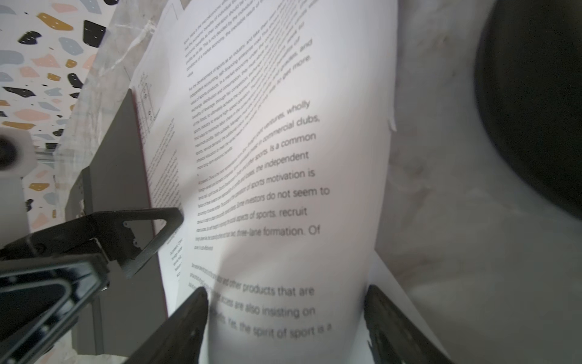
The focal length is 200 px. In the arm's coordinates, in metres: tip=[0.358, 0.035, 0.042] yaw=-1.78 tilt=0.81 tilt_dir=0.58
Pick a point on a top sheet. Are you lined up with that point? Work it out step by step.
Top sheet: pixel (284, 188)
Spot straight below the gripper: (284, 296)
Error right in the image ≈ 0.005 m
Error up in the image ≈ 0.046 m
Image right, in the arm's axes = (cos(yaw), sin(yaw)) = (cos(-1.78), sin(-1.78)) = (-0.208, -0.978)
Image up, in the arm's axes = (-sin(yaw), cos(yaw)) = (0.978, -0.208)
Move = error right · image right + error up · image up = 0.005 · (-0.208, -0.978) + 0.046 · (0.978, -0.208) = (0.044, -0.014) m
Goal = tip + move = (0.358, 0.035) + (0.044, -0.014) = (0.402, 0.021) m
Distance to move = √(0.044² + (-0.014)²) = 0.046 m
Lined up (within 0.02 m)? 0.046 ≥ 0.02, so no
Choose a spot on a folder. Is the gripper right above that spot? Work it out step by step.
Folder: pixel (120, 158)
Spot straight below the gripper: (284, 296)
Error right in the image ≈ -0.307 m
Error up in the image ≈ 0.093 m
Image right, in the arm's axes = (cos(yaw), sin(yaw)) = (cos(-1.78), sin(-1.78)) = (-0.208, -0.978)
Image up, in the arm's axes = (-sin(yaw), cos(yaw)) = (0.978, -0.208)
Move = error right · image right + error up · image up = -0.307 · (-0.208, -0.978) + 0.093 · (0.978, -0.208) = (0.155, 0.281) m
Goal = tip + move = (0.358, 0.035) + (0.155, 0.281) = (0.513, 0.316) m
Distance to move = √(0.155² + 0.281²) = 0.321 m
Lined up (within 0.02 m)? 0.321 ≥ 0.02, so no
